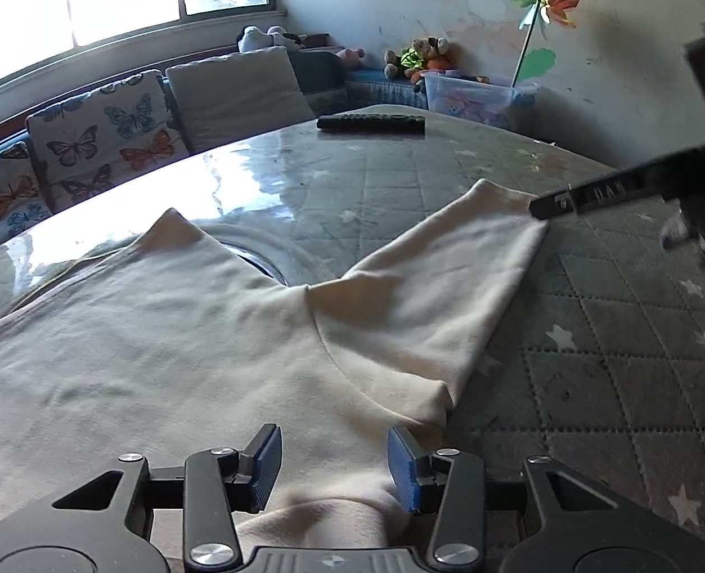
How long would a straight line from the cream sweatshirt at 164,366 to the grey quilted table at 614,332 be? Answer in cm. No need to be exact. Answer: 28
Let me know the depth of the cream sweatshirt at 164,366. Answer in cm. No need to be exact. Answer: 22
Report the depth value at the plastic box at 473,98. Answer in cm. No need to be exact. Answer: 147
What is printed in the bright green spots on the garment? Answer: The garment has no green spots; it is a plain cream colour.
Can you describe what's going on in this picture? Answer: A cream garment is spread out on a table, with a dark gripper's blue-tipped fingers in the foreground and another dark tool touching the end of a sleeve at the right. Behind the table are a seat with cushions, some soft toys and a clear plastic bin by the wall. Daylight comes in through a window at the upper left and shines off the tabletop.
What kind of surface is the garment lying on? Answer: It is lying on a table with a grey quilted-pattern cover decorated with pale stars.
